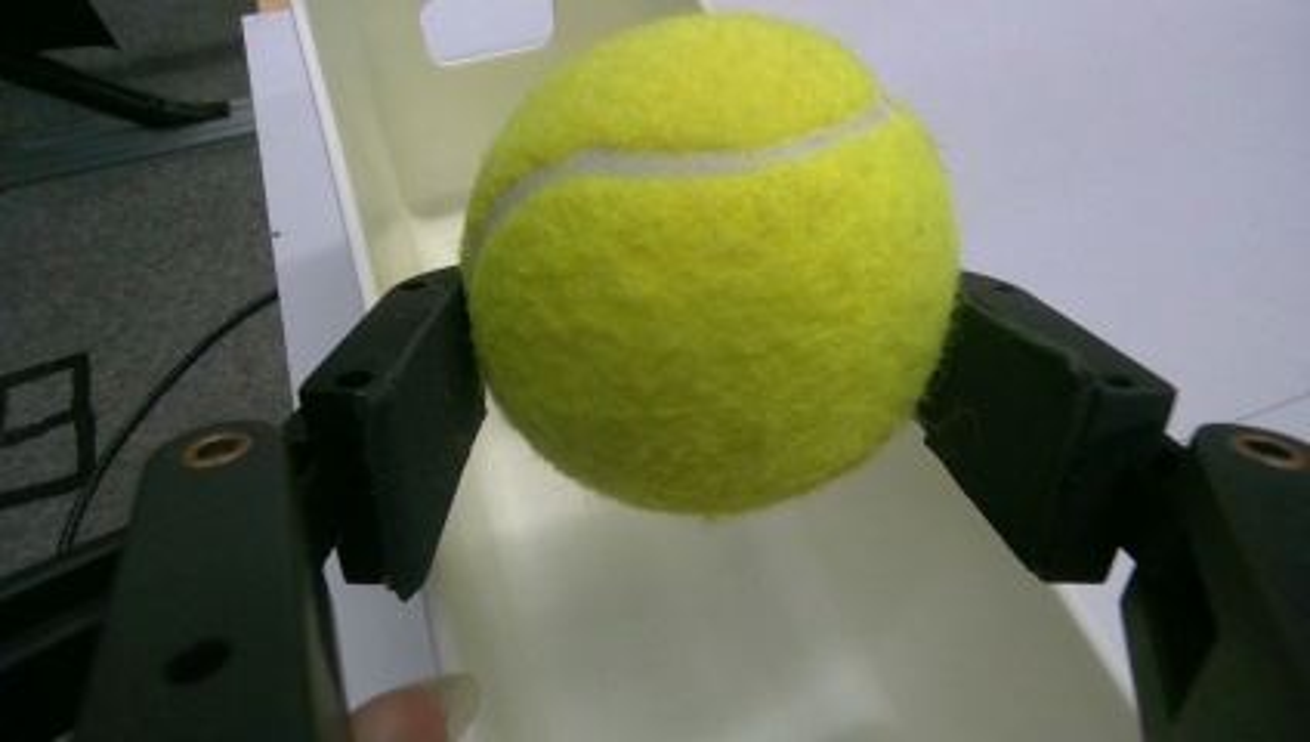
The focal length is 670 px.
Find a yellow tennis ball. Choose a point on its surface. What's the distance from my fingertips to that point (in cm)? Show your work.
Where the fingertips would meet: at (684, 342), depth ≈ 10.8 cm
Yellow tennis ball: at (712, 264), depth ≈ 5.9 cm
Forward = object depth - fingertip depth = 5.9 - 10.8 = -4.9 cm
Right of the fingertips ≈ 0.0 cm
Down from the fingertips ≈ -0.5 cm
Distance = √(forward² + right² + down²) = √((-4.9)² + 0.0² + (-0.5)²) = 4.9 cm
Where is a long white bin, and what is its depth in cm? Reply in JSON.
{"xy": [804, 616], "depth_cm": 18.5}
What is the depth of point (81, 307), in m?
0.988
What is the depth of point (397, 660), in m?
0.191
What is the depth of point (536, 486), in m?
0.205
